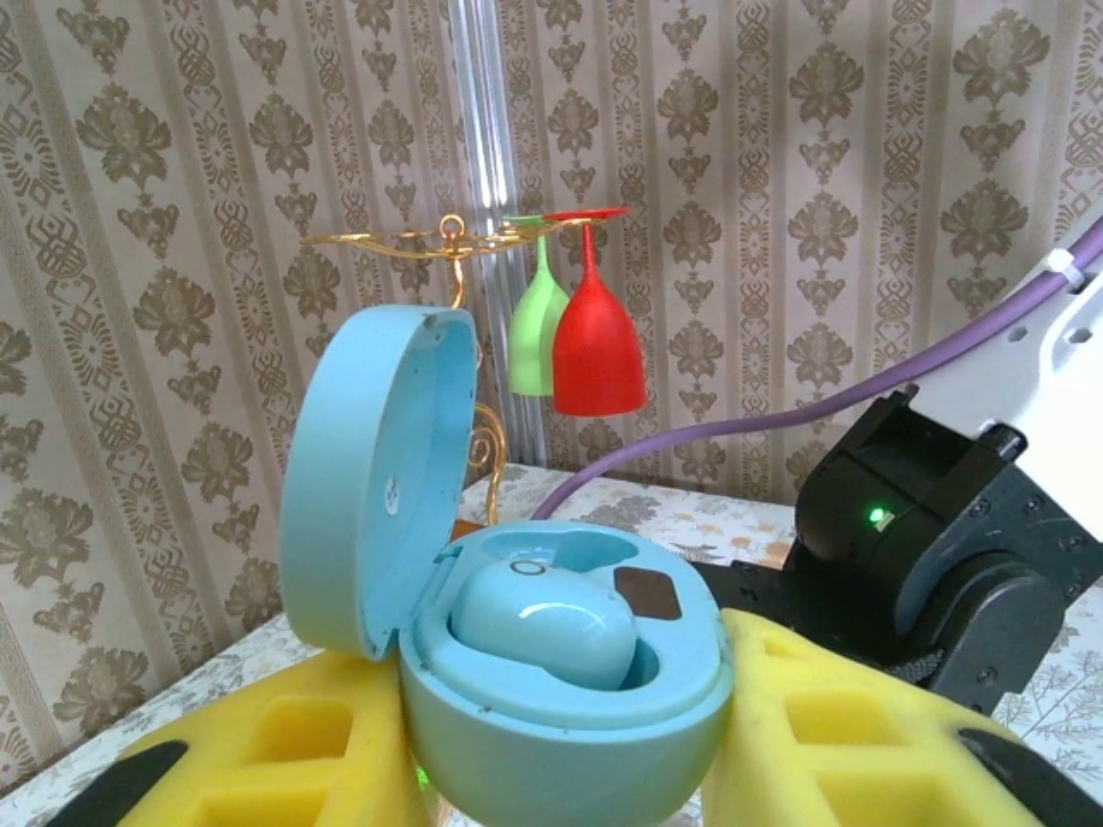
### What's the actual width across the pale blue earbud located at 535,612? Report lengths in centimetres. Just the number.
1.1

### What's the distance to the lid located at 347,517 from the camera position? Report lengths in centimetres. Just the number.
6.0

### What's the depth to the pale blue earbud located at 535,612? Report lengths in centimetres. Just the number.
7.2

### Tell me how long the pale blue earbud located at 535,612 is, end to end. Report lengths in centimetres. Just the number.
2.1

